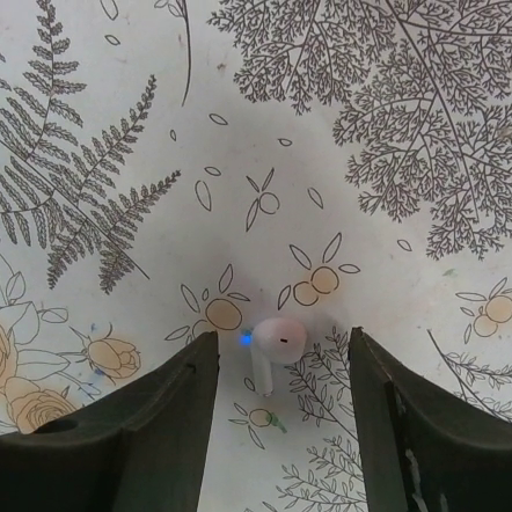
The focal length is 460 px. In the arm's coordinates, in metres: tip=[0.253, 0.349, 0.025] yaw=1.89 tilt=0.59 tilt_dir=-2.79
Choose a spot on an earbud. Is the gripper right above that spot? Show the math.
Earbud: at (278, 338)
Where the gripper would land: (284, 334)
Offset right in the picture ≈ -0.002 m
Offset up in the picture ≈ -0.003 m
Picture right, in the arm's axes = (cos(yaw), sin(yaw)) = (cos(1.89), sin(1.89)) = (-0.314, 0.949)
Picture up, in the arm's axes = (-sin(yaw), cos(yaw)) = (-0.949, -0.314)
Move = offset right · picture right + offset up · picture up = -0.002 · (-0.314, 0.949) + (-0.003) · (-0.949, -0.314) = (0.003, -0.001) m
Goal = tip + move = (0.253, 0.349) + (0.003, -0.001) = (0.256, 0.348) m
Distance to move = √(0.003² + (-0.001)²) = 0.003 m
Lined up (within 0.02 m)? 0.003 < 0.02, so yes
